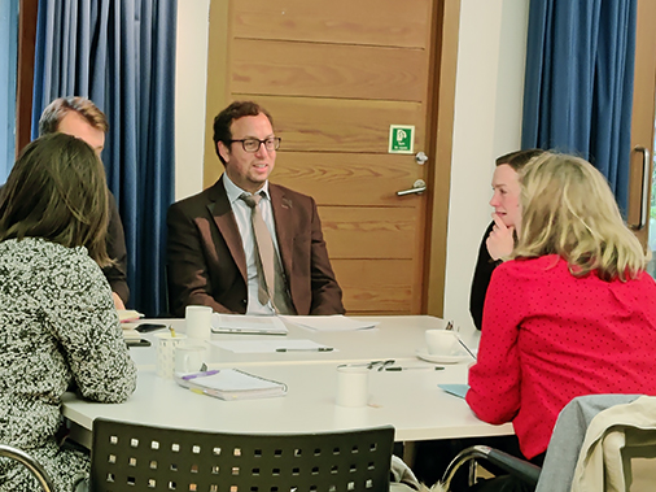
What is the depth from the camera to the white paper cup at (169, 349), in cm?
246.7
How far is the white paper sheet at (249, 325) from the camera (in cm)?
315.2
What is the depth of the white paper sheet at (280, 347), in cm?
285.9
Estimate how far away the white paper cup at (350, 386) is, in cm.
219.1
